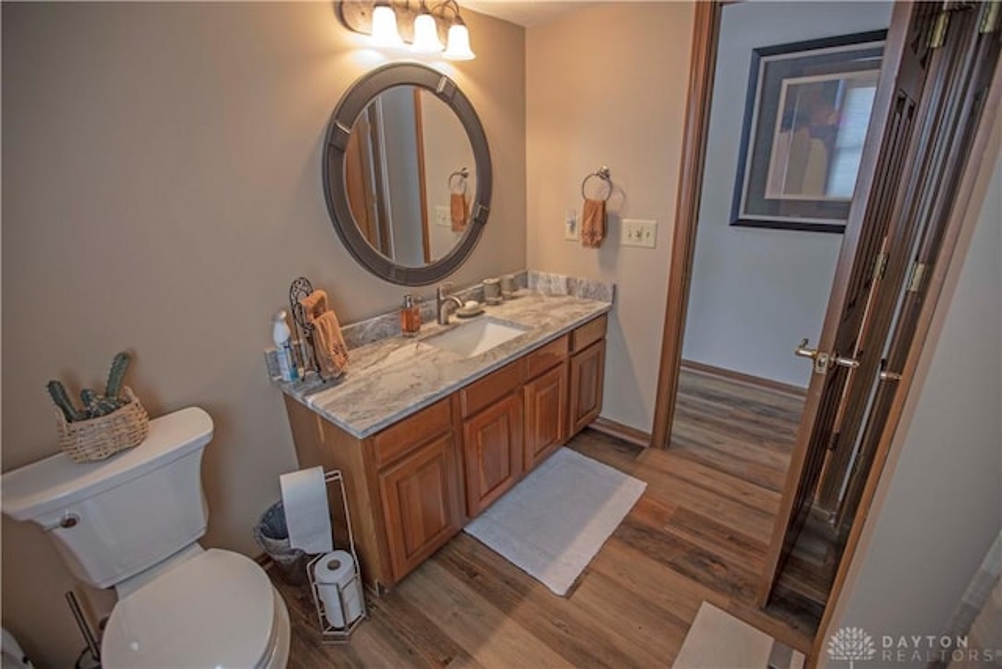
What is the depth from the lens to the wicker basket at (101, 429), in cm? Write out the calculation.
Opposite edges: (60, 446), (147, 411)
Physical size parallel to the image plane ~ 24.9 cm
Apparent size = sqrt((147 - 60)**2 + (446 - 411)**2) = 94 px
Focal length ~ 460 px
Distance = focal length * physical size / apparent size = 460 * 24.9 / 94 = 121.9 cm
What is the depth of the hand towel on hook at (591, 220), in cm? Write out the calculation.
Opposite edges: (595, 199), (592, 248)
Physical size parallel to the image plane ~ 25.1 cm
Apparent size = sqrt((595 - 592)**2 + (248 - 199)**2) = 49 px
Distance = focal length * physical size / apparent size = 460 * 25.1 / 49 = 235.6 cm
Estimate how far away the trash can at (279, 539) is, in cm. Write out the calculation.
Opposite edges: (267, 507), (303, 584)
Physical size parallel to the image plane ~ 32.5 cm
Apparent size = sqrt((303 - 267)**2 + (584 - 507)**2) = 85 px
Distance = focal length * physical size / apparent size = 460 * 32.5 / 85 = 175.9 cm
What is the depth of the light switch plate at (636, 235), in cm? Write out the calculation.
Opposite edges: (620, 233), (656, 233)
Physical size parallel to the image plane ~ 18.0 cm
Apparent size = 656 - 620 = 36 px
Distance = focal length * physical size / apparent size = 460 * 18.0 / 36 = 230.0 cm
